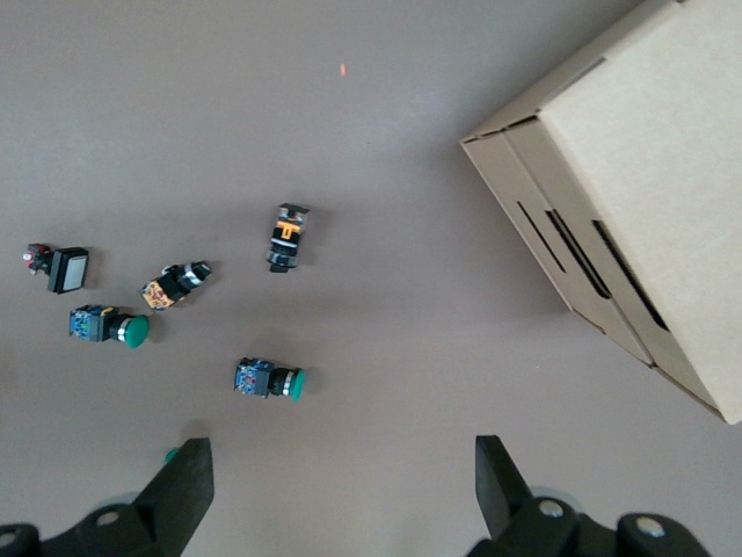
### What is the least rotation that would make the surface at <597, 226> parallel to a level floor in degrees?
89

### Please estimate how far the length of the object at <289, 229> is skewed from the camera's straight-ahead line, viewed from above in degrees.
13

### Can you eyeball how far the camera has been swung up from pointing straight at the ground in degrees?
13

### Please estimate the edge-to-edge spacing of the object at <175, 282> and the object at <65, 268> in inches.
2.7

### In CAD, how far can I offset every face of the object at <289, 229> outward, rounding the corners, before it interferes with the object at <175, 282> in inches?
2.8

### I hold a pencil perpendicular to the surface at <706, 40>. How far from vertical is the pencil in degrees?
1

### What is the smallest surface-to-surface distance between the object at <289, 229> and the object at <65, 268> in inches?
8.3

